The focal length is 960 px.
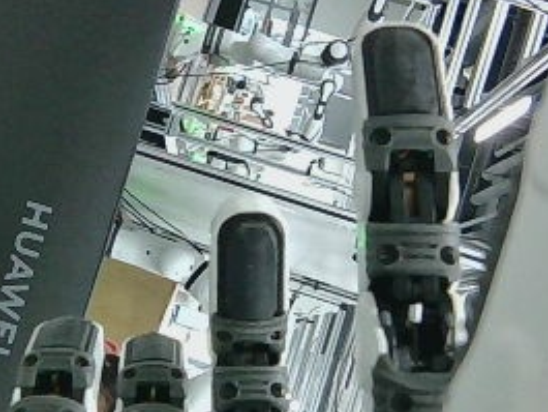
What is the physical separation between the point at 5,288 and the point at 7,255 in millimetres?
22

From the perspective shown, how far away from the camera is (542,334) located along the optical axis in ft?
0.265

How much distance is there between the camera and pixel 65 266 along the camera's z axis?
2.082 feet

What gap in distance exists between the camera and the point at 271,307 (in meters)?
0.237

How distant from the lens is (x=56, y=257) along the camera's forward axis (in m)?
0.634

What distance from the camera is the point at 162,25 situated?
0.648 m

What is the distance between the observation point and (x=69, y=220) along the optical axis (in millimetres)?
636

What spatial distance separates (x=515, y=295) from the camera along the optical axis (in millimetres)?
84

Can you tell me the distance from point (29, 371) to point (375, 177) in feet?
0.283

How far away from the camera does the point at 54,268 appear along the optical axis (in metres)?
0.634

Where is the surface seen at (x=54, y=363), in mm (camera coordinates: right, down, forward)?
(-47, 34, 204)

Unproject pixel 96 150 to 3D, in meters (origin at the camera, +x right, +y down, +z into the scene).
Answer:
(-0.120, -0.038, 0.640)

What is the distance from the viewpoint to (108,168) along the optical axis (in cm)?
64.0

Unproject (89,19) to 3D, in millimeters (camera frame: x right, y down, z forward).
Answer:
(-125, -127, 647)
